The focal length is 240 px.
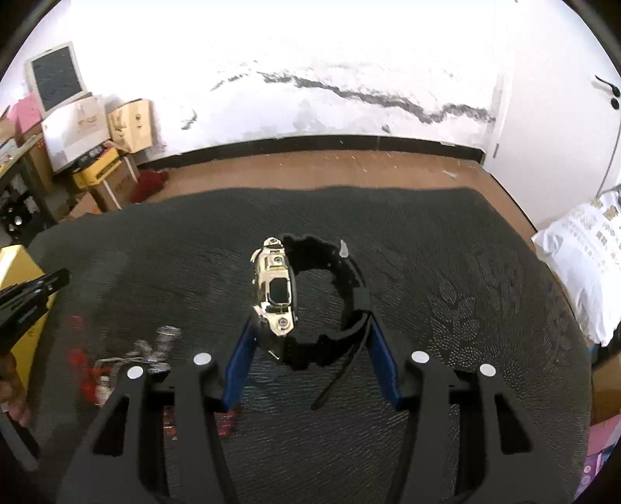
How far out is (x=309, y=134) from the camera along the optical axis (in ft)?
4.309

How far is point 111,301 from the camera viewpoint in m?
0.202

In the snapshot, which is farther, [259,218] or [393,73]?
[393,73]

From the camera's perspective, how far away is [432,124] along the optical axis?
1.205m

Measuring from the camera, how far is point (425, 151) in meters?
1.336

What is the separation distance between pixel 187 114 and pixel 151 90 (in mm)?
331

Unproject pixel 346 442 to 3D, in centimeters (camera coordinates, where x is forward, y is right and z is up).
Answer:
(12.3, 2.3, -12.9)

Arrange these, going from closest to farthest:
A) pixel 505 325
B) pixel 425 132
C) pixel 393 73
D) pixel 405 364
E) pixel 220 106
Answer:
1. pixel 405 364
2. pixel 505 325
3. pixel 393 73
4. pixel 220 106
5. pixel 425 132

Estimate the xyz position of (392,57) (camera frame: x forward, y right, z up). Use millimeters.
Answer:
(924, 448, 1088)

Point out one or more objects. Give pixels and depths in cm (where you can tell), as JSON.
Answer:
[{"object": "yellow cardboard box", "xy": [16, 271]}, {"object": "dark embroidered cloth", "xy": [427, 240], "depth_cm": 24.2}]

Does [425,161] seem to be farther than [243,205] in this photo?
Yes

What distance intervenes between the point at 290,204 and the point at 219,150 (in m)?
1.351

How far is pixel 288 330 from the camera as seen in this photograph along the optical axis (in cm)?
9.4

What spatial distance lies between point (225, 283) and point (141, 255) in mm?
140

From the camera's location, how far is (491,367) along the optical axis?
61mm

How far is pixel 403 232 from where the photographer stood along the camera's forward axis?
0.828 feet

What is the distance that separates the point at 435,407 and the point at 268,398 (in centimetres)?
13.3

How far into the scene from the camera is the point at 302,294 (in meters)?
0.206
